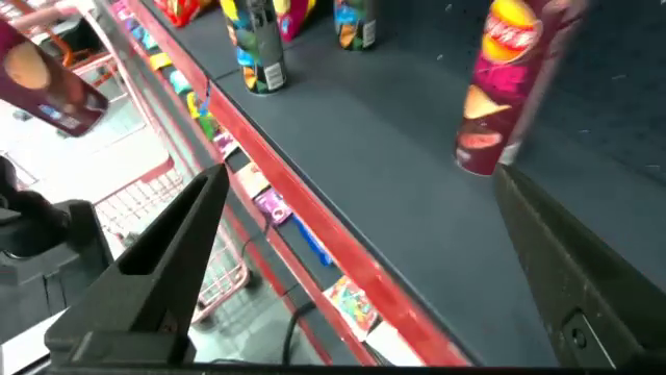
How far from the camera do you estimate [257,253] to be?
1.27m

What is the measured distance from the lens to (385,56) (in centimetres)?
55.3

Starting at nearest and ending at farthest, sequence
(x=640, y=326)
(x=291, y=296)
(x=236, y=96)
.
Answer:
(x=640, y=326) → (x=236, y=96) → (x=291, y=296)

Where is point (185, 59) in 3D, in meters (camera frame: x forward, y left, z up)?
(0.608, 0.265, 0.232)

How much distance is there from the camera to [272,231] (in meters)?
0.86

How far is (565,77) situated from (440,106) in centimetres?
14.3

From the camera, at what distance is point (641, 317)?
0.220 feet

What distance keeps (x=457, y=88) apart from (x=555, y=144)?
0.494 ft

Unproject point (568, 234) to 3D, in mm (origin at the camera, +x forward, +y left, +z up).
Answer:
(88, -61, -12)

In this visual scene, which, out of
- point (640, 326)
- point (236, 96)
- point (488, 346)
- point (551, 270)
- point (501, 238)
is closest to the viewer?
point (640, 326)

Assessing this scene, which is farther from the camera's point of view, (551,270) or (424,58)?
(424,58)

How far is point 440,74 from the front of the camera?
0.51 metres

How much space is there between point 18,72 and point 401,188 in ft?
1.38

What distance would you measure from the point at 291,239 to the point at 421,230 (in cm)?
52.6

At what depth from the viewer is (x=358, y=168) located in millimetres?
401

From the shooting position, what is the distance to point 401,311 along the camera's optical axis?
12.39 inches

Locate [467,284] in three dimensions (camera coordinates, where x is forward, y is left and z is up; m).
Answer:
(0.305, -0.119, -0.085)

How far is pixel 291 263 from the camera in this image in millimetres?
820

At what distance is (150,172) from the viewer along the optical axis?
0.78 m

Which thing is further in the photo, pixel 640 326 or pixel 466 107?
pixel 466 107

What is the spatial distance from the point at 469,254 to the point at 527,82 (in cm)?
15.9

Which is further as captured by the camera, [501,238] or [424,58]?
[424,58]

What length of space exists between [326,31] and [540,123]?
1.282 feet
